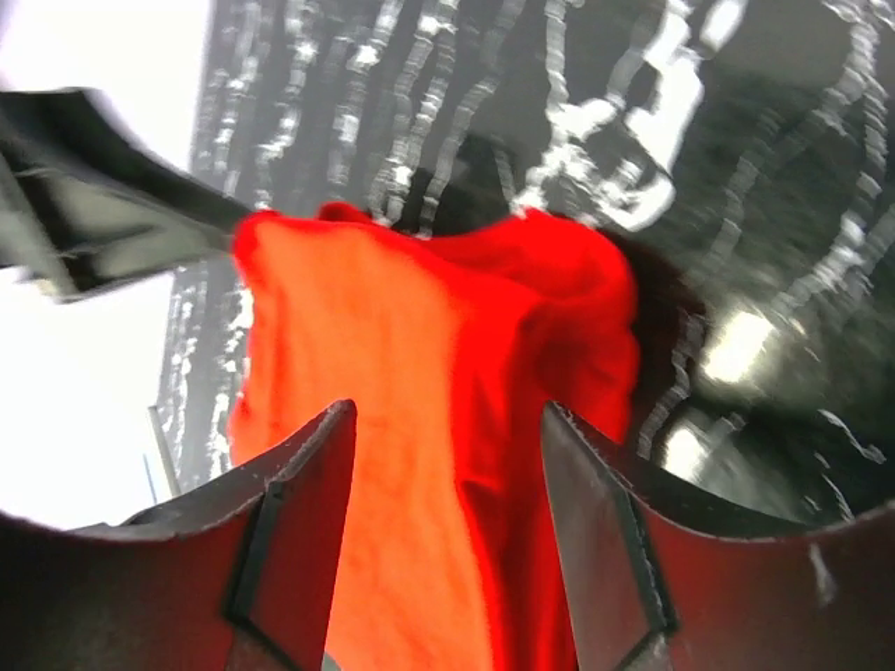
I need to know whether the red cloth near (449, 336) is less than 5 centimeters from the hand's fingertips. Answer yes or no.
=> Yes.
